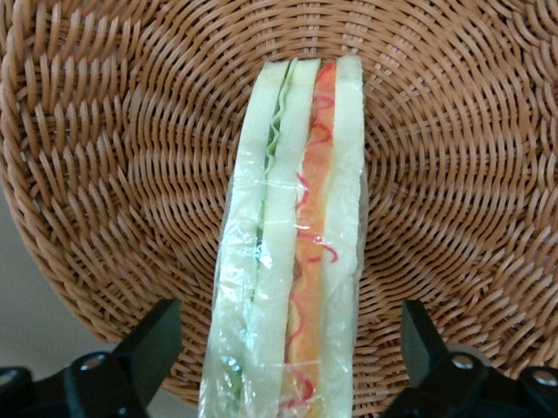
Should the robot move its gripper left or right to line up with the reddish-brown wicker basket @ <481, 137>? right
To place the sandwich @ <295, 238> at the reddish-brown wicker basket @ <481, 137>, would a person move it down or up in the picture? up
Left or right: which way does the sandwich @ <295, 238> travel to reach the reddish-brown wicker basket @ <481, 137> in this shot? right
